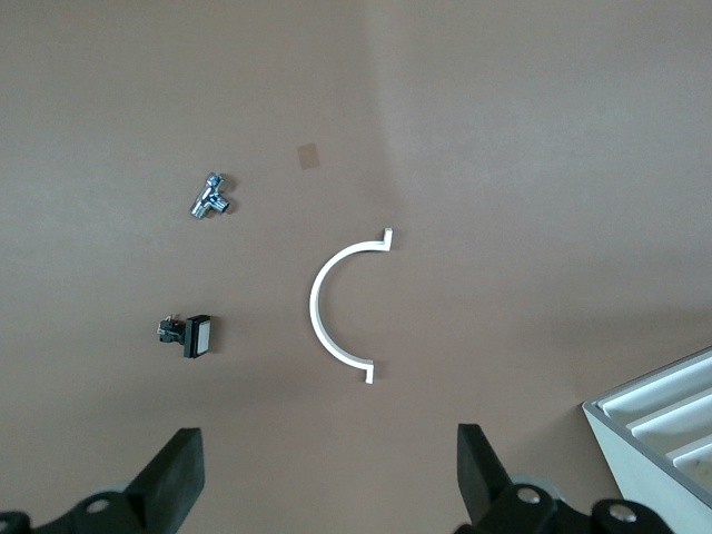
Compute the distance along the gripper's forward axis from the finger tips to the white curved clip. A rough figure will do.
Still 15 inches.
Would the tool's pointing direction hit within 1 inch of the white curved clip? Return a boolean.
False
